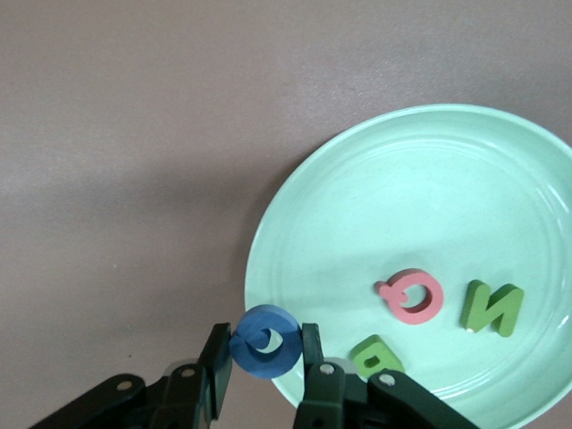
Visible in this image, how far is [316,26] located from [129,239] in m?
0.162

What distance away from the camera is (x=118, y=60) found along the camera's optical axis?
0.188 m

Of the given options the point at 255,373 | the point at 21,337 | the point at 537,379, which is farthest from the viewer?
the point at 21,337

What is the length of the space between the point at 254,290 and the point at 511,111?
6.72 inches

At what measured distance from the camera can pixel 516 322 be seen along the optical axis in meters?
0.201

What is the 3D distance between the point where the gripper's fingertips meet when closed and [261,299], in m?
0.030

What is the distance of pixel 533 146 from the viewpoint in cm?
17.2

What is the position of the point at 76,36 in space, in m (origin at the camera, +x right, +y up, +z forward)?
(-0.115, 0.098, 0.186)

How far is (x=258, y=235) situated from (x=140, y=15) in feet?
0.438

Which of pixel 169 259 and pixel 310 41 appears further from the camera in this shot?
pixel 169 259

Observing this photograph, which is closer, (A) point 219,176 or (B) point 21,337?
(A) point 219,176

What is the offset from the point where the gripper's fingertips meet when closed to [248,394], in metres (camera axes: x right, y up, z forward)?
(-0.016, -0.059, 0.065)

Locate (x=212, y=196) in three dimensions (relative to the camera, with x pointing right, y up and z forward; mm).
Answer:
(-44, 12, 202)

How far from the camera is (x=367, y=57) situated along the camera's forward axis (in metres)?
0.184

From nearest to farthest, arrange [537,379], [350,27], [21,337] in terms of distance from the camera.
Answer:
[350,27], [537,379], [21,337]

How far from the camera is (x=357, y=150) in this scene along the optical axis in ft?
0.601

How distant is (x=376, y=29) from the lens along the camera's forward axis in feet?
0.593

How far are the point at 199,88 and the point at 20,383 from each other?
23.1 centimetres

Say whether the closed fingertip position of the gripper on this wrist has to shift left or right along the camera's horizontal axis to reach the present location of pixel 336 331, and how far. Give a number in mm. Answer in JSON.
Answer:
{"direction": "right", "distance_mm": 41}

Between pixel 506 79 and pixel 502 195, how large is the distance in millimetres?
63

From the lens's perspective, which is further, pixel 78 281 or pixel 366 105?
pixel 78 281

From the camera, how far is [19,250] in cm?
21.2

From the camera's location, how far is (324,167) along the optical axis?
182 millimetres

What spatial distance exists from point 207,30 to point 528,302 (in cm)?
24.0

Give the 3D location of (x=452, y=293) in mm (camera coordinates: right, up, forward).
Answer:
(99, -47, 206)

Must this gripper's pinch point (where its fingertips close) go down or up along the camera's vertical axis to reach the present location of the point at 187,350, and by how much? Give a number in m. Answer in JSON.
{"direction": "down", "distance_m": 0.028}

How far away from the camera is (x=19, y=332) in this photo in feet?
0.736
